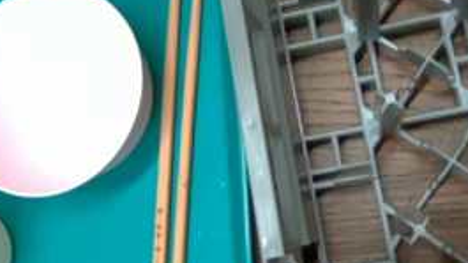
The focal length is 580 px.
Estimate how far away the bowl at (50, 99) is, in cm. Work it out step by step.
Physical size: about 11.5 cm
Opposite edges: (0, 1), (89, 178)
Apparent size = sqrt((89 - 0)^2 + (178 - 1)^2) = 198 px
Depth = focal length * physical size / apparent size = 580 * 11.5 / 198 = 33.7 cm
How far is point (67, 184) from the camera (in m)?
0.313
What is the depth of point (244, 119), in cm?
23.6
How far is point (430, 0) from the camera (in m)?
0.323
